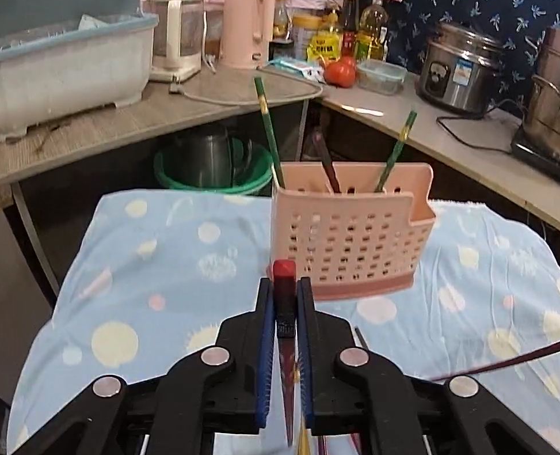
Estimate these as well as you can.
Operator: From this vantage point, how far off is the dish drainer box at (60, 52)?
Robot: 0.480 meters
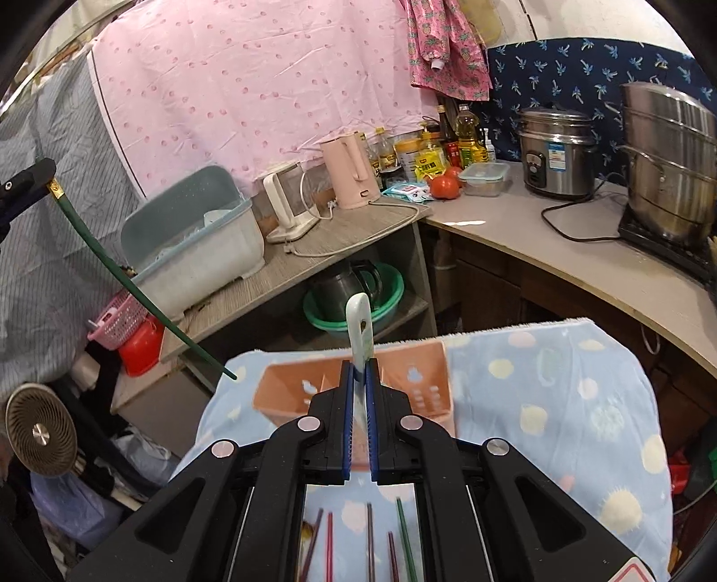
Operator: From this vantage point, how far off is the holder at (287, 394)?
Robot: 0.303 meters
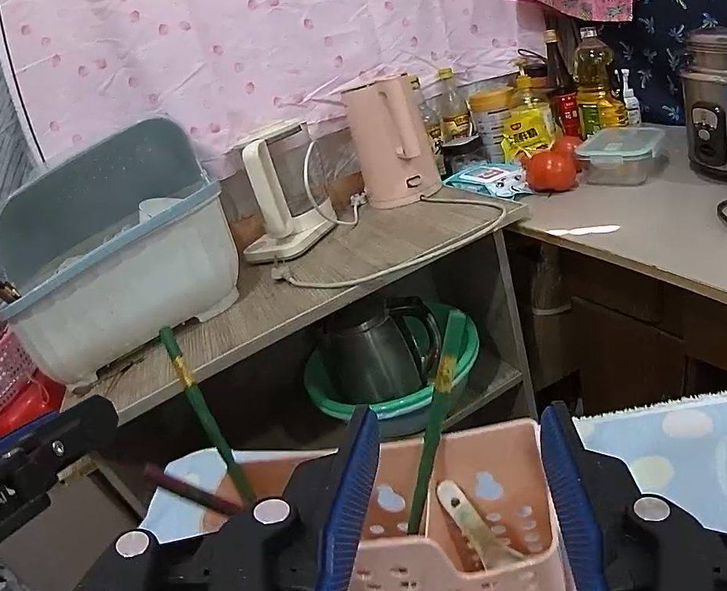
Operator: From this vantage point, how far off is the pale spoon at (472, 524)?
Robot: 0.250 meters
